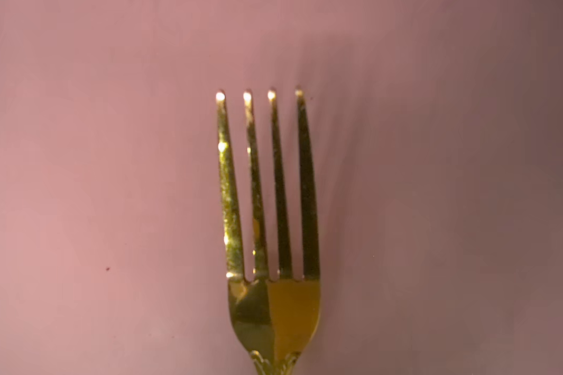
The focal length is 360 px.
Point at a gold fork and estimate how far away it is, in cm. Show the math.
Location: (272, 308)
Edges: (230, 318), (318, 312)
Size in pixels = √((318 − 230)² + (318 − 312)²) = 88 px
True size ≈ 2.1 cm
Depth = focal length × true size ÷ size in pixels = 360 × 2.1 ÷ 88 = 8.6 cm
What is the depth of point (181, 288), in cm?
10.8
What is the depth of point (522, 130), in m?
0.084
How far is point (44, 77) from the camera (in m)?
0.102
